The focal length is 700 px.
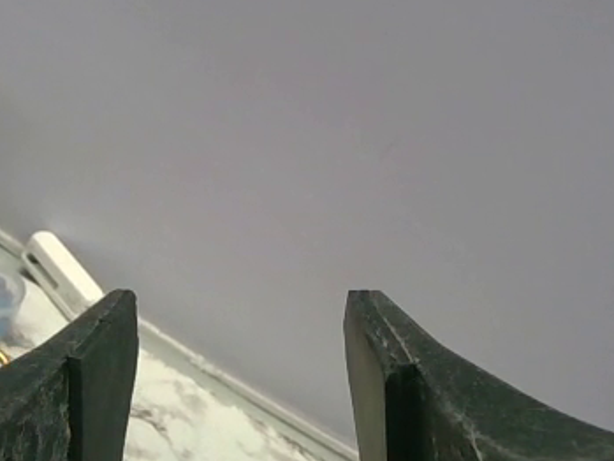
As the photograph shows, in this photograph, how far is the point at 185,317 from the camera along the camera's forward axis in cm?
75.3

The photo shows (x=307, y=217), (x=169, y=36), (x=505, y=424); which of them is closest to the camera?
(x=505, y=424)

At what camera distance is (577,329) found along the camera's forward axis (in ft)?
2.16

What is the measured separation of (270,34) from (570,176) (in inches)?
10.90

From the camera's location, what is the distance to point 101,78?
24.68 inches

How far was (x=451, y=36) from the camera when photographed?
1.788 feet

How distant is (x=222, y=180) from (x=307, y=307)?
15.9 cm

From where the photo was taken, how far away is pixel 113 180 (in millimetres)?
682

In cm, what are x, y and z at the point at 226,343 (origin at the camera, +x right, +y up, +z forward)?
(-8.9, -12.4, 76.0)

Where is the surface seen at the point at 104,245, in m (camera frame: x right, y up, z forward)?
(-0.215, -0.016, 0.727)

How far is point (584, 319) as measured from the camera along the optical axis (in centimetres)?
65.1

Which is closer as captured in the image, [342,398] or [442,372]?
[442,372]

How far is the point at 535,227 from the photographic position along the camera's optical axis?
614 millimetres

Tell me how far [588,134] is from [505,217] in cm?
9.8

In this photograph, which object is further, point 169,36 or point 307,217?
point 307,217

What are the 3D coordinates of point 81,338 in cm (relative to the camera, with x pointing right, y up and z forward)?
(-3.6, -1.7, 11.1)

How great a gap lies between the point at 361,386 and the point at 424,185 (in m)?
0.50

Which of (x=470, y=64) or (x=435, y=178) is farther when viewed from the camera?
(x=435, y=178)

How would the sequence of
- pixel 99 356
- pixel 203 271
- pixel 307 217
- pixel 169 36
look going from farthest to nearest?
pixel 203 271 → pixel 307 217 → pixel 169 36 → pixel 99 356

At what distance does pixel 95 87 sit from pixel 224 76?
0.13 metres

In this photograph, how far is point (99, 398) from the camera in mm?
110

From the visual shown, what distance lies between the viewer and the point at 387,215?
63.8 centimetres

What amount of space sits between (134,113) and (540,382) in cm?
47.4
